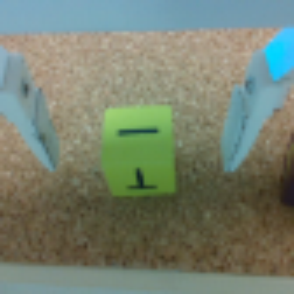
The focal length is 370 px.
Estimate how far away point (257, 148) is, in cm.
21.3
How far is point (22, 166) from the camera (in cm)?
21.6
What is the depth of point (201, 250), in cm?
18.2
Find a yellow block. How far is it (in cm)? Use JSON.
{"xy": [145, 152], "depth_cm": 16.4}
